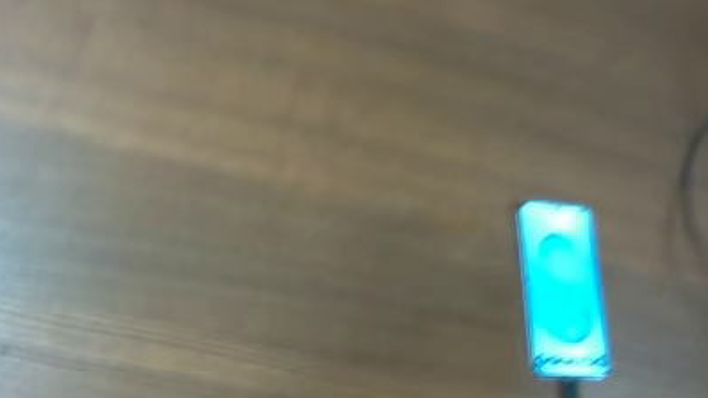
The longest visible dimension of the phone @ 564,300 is 5.8 inches.
